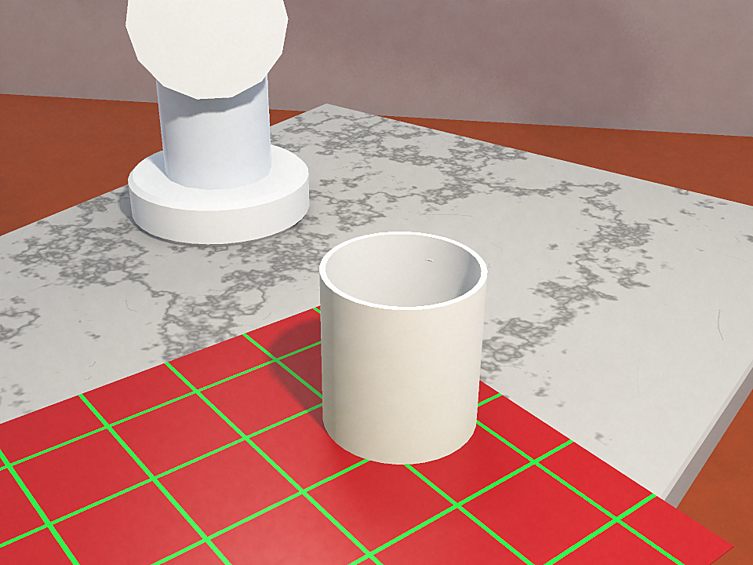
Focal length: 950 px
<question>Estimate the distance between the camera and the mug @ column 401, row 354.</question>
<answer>0.459 m.</answer>
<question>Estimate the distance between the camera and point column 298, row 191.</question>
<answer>0.731 m.</answer>
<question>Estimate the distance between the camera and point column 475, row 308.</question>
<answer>0.469 m.</answer>
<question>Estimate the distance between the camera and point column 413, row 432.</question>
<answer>0.482 m.</answer>
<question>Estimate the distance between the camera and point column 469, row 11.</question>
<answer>3.528 m.</answer>
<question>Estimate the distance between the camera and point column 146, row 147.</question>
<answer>3.434 m.</answer>
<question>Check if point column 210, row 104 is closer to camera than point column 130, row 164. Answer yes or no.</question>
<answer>Yes.</answer>
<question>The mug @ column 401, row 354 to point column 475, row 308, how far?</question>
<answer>0.044 m.</answer>
